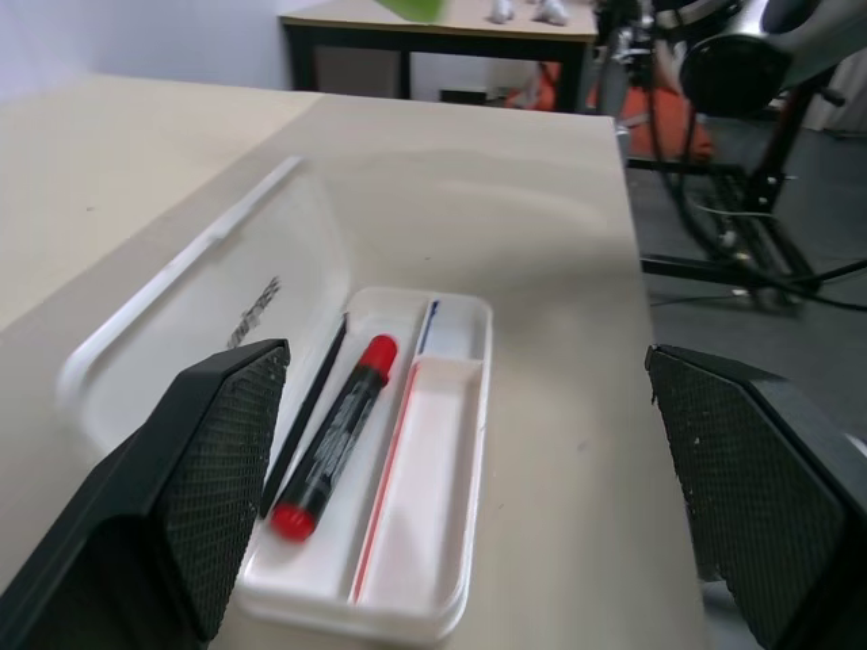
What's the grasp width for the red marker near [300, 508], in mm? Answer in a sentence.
Measured across, the red marker near [300, 508] comes to 16 mm.
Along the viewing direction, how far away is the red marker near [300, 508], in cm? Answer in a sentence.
The distance between the lens and the red marker near [300, 508] is 20.4 cm.
